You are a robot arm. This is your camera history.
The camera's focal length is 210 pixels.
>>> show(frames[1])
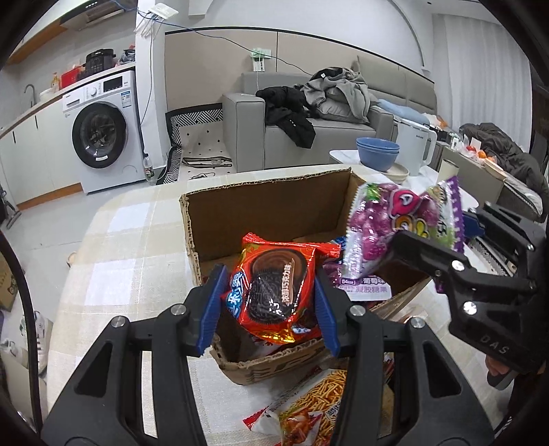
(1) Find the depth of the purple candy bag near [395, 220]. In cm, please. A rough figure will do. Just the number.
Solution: 15
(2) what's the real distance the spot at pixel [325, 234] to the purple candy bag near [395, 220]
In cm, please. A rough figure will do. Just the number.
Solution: 18
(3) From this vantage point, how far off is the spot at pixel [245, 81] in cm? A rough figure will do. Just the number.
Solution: 183
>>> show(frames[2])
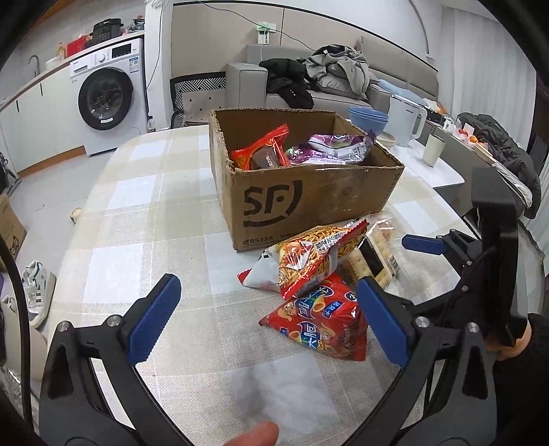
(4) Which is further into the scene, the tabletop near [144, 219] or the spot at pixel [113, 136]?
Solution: spot at pixel [113, 136]
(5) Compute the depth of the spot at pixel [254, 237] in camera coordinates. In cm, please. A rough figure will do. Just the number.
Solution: 24
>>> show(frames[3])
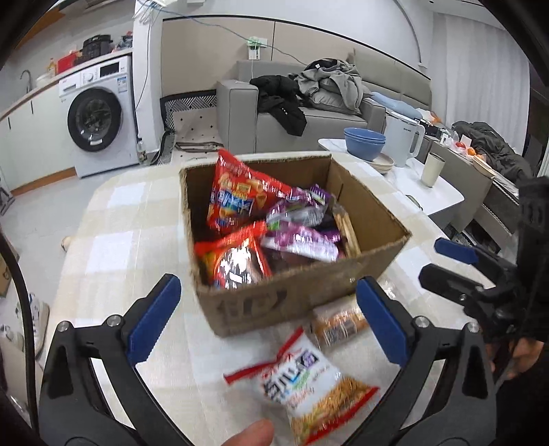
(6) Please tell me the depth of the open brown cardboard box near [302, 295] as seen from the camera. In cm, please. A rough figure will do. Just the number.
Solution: 19
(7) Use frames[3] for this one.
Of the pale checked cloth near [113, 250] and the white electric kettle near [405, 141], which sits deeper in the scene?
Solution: white electric kettle
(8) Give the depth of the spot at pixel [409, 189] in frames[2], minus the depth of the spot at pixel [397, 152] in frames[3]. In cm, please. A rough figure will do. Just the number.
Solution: -51
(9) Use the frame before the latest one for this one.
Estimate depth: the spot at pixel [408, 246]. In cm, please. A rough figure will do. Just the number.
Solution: 22
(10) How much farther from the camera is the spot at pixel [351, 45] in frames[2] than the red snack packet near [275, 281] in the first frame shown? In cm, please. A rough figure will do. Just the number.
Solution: 172
